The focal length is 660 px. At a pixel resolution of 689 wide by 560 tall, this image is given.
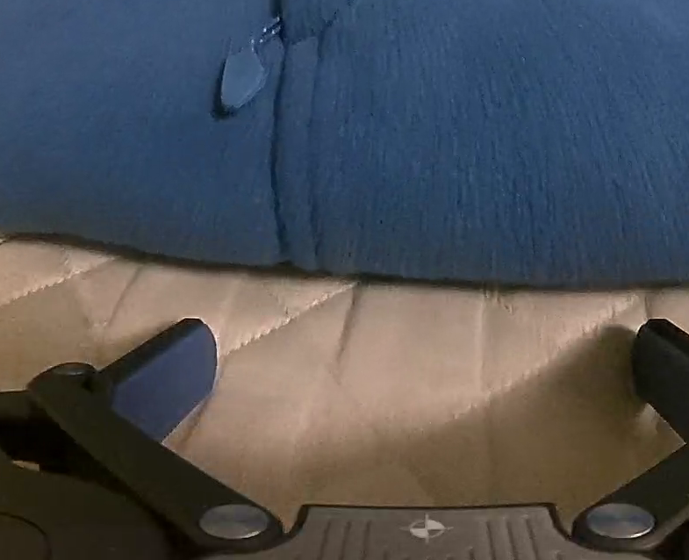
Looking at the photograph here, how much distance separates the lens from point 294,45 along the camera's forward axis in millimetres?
135

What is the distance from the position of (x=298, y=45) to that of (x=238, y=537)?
10.5 cm

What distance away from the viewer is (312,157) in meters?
0.13

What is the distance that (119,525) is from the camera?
2.51 inches

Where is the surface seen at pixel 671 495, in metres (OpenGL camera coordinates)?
(0.036, -0.026, -0.064)

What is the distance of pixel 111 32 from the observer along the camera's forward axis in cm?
14.2

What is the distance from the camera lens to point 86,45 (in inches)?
5.60

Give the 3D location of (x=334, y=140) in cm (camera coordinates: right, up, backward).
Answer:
(-0.2, 2.9, -13.1)

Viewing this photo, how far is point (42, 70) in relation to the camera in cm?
14.2

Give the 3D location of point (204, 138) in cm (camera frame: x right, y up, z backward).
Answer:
(-3.1, 3.0, -13.8)

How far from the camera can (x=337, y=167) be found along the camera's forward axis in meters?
0.13

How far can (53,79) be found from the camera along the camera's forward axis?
5.56 inches

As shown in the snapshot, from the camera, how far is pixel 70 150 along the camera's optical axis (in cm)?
14.2
